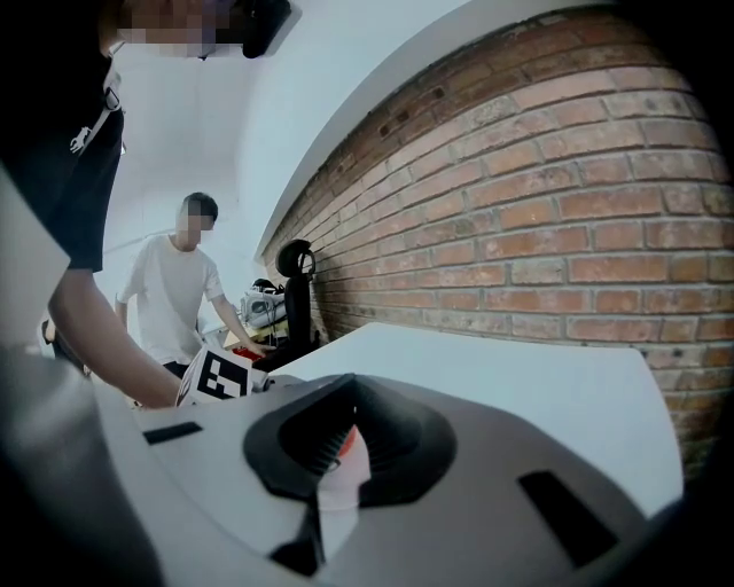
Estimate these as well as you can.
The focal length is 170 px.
Query: The spot at pixel 366,279: less than 32 centimetres from camera? Return JSON.
Result: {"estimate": false}
Query: quick q: the spot at pixel 301,134 under 20 centimetres from the cam? Return JSON.
Result: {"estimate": false}
Query: what's the gap in depth from the spot at pixel 516,297 to the spot at pixel 314,150
In centimetres, please. Return JSON.
Result: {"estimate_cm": 18.2}
